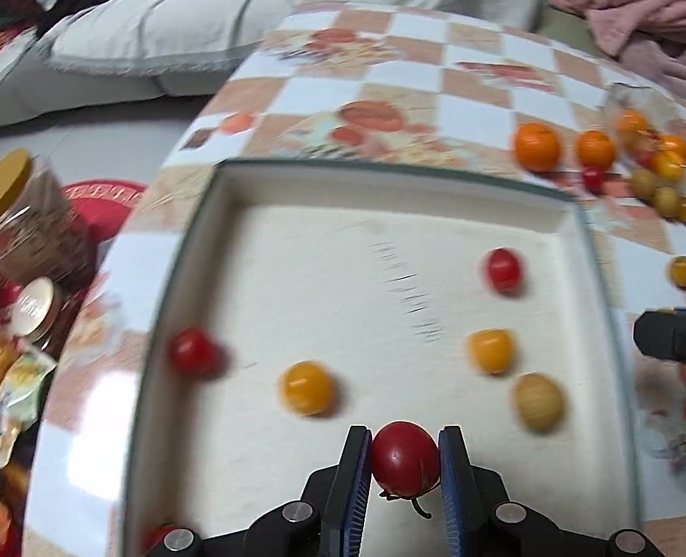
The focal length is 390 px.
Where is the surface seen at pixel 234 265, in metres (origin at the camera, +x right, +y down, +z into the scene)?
(-0.060, -0.008, 0.211)

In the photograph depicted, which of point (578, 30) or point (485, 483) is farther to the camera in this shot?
point (578, 30)

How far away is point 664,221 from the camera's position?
242mm

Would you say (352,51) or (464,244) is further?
(352,51)

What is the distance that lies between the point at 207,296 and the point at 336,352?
0.077 metres

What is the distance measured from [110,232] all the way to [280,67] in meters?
0.333

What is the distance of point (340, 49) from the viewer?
0.360 meters

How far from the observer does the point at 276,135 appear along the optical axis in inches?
10.89

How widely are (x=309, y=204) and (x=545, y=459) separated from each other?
19.0 centimetres

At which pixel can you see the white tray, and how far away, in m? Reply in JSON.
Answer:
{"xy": [225, 260], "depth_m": 0.213}

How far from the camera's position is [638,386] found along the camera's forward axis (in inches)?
6.67

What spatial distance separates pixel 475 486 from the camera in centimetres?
7.6

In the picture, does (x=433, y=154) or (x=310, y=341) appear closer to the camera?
(x=310, y=341)

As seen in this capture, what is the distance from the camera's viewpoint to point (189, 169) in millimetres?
261

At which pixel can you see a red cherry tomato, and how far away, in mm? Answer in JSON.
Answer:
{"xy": [406, 457], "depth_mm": 98}

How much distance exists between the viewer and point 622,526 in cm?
10.9

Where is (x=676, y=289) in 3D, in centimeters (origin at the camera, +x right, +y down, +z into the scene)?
(23.6, -0.2, 20.5)

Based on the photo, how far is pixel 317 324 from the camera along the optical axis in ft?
0.621

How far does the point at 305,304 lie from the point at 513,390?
10.8 centimetres
